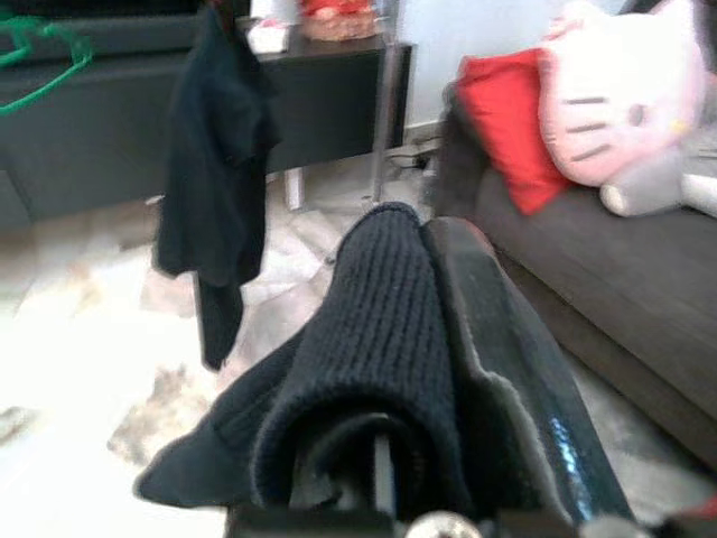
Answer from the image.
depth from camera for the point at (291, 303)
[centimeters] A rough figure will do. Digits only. 125
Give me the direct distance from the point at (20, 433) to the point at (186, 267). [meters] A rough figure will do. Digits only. 0.55
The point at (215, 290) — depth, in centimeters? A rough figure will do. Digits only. 82
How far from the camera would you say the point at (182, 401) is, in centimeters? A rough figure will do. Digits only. 98
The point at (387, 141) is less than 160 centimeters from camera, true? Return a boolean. true
